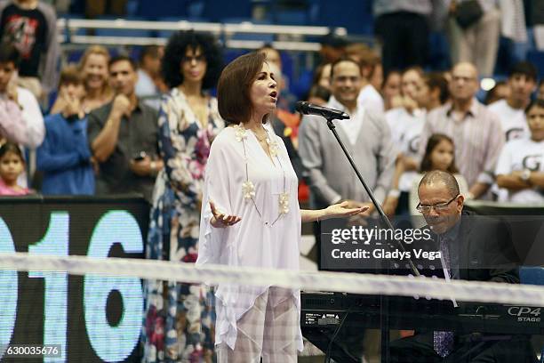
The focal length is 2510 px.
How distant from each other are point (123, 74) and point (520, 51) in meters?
10.8

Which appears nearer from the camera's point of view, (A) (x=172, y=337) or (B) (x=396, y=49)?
(A) (x=172, y=337)

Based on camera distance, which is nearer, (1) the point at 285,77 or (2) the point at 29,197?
(2) the point at 29,197

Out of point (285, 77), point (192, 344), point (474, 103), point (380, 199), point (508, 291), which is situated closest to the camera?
point (508, 291)

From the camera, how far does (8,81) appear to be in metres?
21.6

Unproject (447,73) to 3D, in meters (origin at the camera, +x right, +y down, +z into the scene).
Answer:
(1.88, -1.16, 26.94)

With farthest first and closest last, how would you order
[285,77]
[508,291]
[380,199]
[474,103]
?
[285,77]
[474,103]
[380,199]
[508,291]

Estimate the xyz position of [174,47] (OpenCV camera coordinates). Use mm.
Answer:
(-707, -971, 18239)

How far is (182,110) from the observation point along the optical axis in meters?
17.4

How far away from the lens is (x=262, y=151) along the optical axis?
12.5 meters

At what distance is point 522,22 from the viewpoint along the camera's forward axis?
101 ft

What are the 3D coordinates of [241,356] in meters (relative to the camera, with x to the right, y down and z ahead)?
(-0.15, 0.84, 12.08)

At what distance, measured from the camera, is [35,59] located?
24.9 m

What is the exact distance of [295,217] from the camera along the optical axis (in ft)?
40.9

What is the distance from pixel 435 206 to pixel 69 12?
58.8ft

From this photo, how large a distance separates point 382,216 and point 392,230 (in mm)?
200

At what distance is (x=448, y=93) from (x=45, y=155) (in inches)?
220

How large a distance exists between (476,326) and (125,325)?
3939mm

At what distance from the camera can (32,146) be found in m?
21.1

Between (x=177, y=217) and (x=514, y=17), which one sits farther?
(x=514, y=17)

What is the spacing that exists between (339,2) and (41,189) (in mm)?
11700

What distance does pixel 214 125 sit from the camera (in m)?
17.5

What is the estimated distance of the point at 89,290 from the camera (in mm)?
15184
